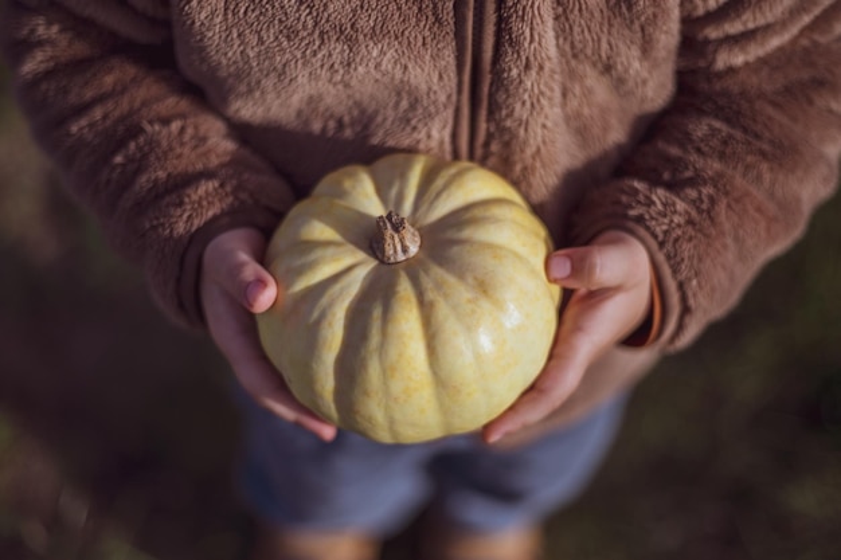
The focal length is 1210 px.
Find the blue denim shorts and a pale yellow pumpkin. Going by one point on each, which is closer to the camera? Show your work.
Blue denim shorts: at (413, 474), depth: about 90.2 cm
Pale yellow pumpkin: at (411, 305), depth: about 57.2 cm
Depths: 57.2 < 90.2
Answer: pale yellow pumpkin
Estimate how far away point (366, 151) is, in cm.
64.2
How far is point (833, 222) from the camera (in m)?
1.034
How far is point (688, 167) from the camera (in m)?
0.627
